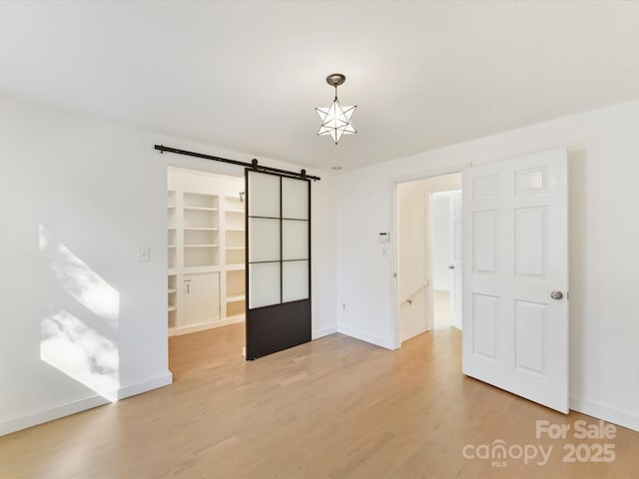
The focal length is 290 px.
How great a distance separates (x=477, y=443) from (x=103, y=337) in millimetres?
3071

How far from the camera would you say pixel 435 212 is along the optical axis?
729 centimetres

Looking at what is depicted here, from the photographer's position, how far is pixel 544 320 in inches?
95.1

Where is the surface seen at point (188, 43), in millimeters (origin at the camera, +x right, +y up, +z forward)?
(-687, 1026, 1504)

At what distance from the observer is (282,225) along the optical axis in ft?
12.6

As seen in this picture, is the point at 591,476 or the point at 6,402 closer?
the point at 591,476

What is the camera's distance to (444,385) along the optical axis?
279 cm

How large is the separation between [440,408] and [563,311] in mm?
1263

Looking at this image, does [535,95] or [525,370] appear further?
[525,370]

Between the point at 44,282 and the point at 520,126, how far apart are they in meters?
4.24

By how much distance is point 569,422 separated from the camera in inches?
87.2

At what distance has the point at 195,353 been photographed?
360cm

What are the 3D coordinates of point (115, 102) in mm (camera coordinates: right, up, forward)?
(-1537, 1033, 2164)

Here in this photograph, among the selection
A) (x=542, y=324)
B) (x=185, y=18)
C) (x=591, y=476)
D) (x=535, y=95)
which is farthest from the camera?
(x=542, y=324)

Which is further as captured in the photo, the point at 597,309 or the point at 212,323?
the point at 212,323

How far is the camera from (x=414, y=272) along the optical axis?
4.28m

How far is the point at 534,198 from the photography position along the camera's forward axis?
2473mm

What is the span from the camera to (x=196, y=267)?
14.9ft

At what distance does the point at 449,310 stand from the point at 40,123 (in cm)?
615

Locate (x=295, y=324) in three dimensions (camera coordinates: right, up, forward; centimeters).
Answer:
(-33, -115, 388)

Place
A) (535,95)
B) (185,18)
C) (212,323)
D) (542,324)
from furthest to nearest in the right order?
1. (212,323)
2. (542,324)
3. (535,95)
4. (185,18)

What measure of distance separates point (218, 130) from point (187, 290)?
9.00 ft

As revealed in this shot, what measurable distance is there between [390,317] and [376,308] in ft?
0.78
